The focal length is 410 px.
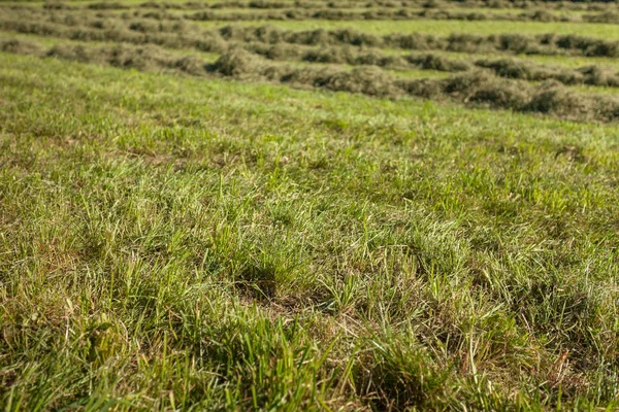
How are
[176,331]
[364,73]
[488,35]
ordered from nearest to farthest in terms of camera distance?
[176,331]
[364,73]
[488,35]

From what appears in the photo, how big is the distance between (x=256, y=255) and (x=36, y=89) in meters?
7.21

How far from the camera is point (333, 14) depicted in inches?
1400

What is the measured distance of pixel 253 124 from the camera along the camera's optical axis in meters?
6.05

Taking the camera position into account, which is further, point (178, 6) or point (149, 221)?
point (178, 6)

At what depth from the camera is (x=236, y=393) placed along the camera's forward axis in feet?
4.47

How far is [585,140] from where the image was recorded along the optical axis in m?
6.67

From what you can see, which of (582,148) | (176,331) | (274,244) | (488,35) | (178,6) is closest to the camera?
(176,331)

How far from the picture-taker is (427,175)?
395 cm

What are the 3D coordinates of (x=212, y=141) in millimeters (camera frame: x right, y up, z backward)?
(-1090, 721, -4605)

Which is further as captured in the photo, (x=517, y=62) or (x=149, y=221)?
(x=517, y=62)

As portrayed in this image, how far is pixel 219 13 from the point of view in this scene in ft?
123

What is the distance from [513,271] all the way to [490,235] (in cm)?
50

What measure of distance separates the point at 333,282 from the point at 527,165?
11.4ft

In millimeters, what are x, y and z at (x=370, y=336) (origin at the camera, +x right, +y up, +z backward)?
(266, -566, -1785)

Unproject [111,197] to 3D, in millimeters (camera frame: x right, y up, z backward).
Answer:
(-1405, 62, -2930)

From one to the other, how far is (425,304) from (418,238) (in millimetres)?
674

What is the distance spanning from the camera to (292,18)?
36.0 metres

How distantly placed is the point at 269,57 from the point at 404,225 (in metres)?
23.6

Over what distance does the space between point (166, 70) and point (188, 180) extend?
17310 mm

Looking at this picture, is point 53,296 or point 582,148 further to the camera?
point 582,148

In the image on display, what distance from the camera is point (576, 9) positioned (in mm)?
34969

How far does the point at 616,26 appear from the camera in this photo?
28281 millimetres
